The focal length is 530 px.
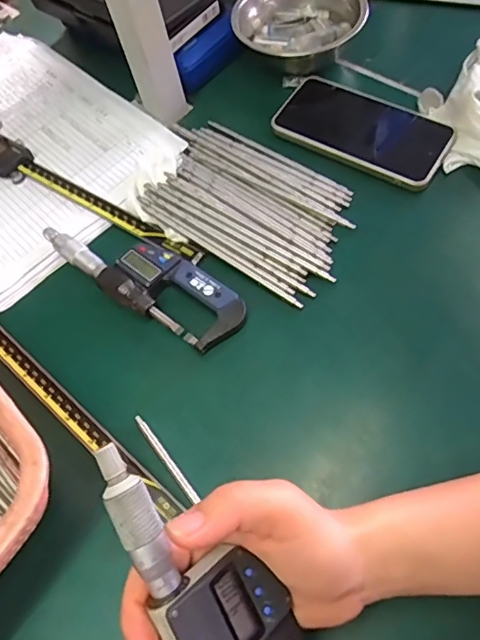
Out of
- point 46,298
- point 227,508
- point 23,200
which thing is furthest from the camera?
point 23,200

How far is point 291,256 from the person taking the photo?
1.348ft

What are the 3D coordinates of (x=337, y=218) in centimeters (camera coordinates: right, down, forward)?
(7.9, -8.3, 42.2)

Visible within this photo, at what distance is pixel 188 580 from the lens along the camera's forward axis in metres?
0.250

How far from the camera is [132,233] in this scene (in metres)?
0.448

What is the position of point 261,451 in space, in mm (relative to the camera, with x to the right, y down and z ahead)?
(15, 87, 358)

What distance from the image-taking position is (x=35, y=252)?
1.482 ft

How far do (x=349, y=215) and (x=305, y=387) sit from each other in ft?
0.493

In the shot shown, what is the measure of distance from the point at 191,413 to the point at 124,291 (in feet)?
0.354

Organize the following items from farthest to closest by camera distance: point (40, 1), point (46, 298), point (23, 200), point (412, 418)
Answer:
point (40, 1) → point (23, 200) → point (46, 298) → point (412, 418)

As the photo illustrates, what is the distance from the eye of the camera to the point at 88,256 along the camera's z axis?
428mm

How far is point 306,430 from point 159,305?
14.4 cm

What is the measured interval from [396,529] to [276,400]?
0.435ft

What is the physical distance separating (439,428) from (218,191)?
0.255m

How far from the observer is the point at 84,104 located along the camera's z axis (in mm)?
527

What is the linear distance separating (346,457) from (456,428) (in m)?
0.075

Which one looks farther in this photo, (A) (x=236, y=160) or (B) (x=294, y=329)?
(A) (x=236, y=160)

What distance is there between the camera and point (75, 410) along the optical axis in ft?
1.263

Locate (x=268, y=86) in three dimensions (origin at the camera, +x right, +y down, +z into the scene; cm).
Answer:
(2.9, -23.2, 51.0)

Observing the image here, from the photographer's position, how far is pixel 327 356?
0.383 meters

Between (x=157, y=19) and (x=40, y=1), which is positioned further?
(x=40, y=1)

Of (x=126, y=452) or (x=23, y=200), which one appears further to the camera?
(x=23, y=200)

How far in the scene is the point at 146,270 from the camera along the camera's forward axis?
414 mm
